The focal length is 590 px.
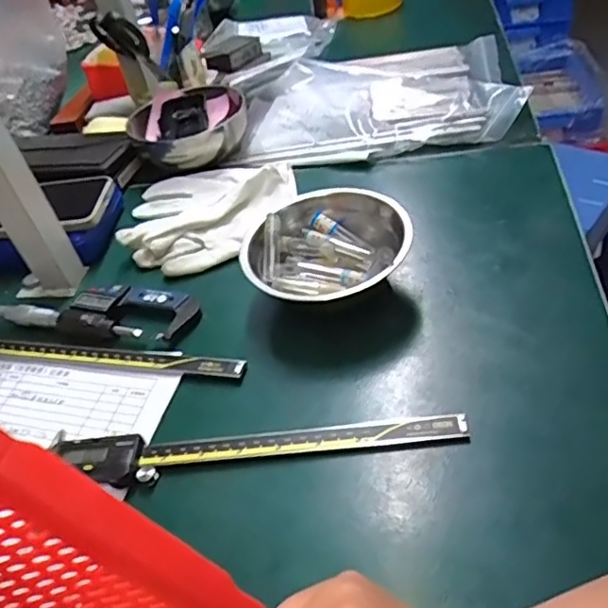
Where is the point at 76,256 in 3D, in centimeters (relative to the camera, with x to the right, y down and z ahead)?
(-21.2, -4.4, 54.7)

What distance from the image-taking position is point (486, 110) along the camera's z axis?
0.611 meters

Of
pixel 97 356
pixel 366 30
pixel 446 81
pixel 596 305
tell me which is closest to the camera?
pixel 596 305

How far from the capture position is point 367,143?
2.007ft

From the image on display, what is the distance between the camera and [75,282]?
1.780 ft

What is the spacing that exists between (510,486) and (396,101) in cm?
46.5

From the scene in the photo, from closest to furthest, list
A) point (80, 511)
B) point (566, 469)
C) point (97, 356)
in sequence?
point (80, 511), point (566, 469), point (97, 356)

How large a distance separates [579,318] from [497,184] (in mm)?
163

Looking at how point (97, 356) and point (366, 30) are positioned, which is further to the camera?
point (366, 30)

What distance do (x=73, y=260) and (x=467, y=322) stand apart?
0.356m

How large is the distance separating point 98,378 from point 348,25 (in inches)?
31.51

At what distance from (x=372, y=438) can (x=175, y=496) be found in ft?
0.427

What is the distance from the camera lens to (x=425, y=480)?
1.133 feet

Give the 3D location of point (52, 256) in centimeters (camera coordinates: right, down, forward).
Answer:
(-22.0, -4.2, 51.3)

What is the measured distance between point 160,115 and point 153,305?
0.275 m

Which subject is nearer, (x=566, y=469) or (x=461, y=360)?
(x=566, y=469)

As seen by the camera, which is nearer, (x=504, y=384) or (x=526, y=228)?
(x=504, y=384)

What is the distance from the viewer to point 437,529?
0.329m

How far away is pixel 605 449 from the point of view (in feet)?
1.113

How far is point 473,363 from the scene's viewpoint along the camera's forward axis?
402 millimetres

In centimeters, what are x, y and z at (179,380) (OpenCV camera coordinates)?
(-9.1, 5.7, 43.2)

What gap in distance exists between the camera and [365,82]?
674mm

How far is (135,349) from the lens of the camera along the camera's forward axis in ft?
1.526
